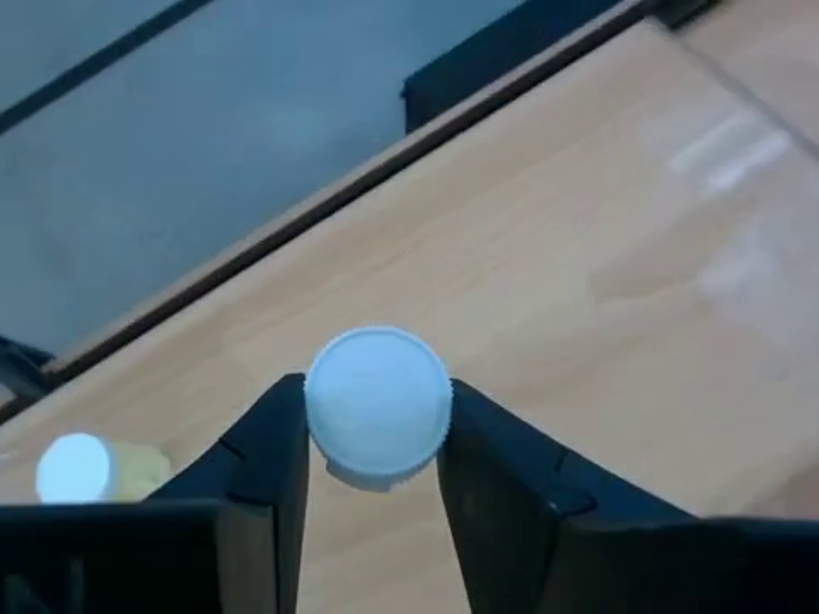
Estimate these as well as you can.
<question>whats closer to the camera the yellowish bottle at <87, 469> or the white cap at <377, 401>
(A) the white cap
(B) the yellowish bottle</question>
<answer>(A) the white cap</answer>
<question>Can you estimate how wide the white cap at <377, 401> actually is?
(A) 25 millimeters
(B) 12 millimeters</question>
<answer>(A) 25 millimeters</answer>
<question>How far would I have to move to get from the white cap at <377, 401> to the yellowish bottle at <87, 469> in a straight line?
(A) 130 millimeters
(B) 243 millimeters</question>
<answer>(A) 130 millimeters</answer>
